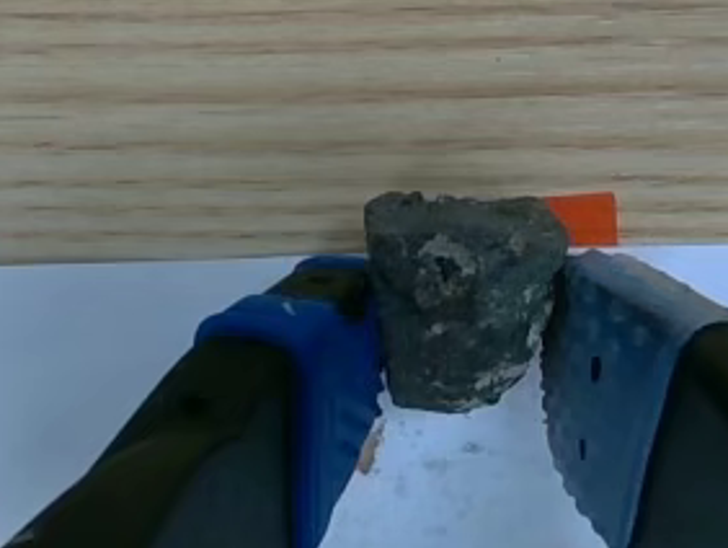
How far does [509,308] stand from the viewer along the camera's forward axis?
0.409 ft

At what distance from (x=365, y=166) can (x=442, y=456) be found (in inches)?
1.50

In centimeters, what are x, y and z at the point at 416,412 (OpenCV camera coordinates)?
(0.7, 1.7, 12.5)

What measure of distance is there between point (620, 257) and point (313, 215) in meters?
0.036

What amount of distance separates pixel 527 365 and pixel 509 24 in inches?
1.77

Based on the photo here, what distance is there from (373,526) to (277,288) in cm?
3.4

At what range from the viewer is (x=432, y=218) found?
123 mm

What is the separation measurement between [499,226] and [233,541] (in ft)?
0.161

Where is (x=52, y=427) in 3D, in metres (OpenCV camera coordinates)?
(-0.039, 0.019, 0.128)

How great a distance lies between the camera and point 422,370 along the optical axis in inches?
5.13

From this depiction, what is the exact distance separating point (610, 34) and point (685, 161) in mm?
17

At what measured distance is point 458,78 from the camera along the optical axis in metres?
0.111

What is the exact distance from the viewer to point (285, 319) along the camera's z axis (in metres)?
0.112

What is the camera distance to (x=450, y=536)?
0.429ft

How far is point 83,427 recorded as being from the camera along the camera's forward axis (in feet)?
0.419

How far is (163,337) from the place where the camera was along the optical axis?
0.404 feet

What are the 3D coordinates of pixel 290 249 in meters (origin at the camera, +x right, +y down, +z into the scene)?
(-0.009, -0.003, 0.119)

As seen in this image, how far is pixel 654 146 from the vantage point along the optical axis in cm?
11.2
